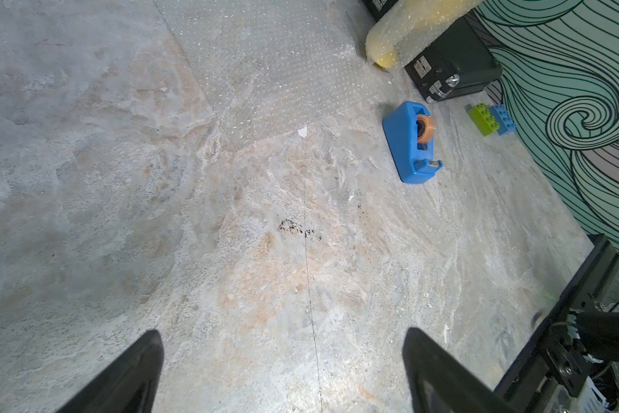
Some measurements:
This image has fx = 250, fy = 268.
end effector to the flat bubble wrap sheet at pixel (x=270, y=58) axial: 37.9 cm.
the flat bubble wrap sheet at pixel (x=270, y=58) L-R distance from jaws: Left by 1.9 cm.
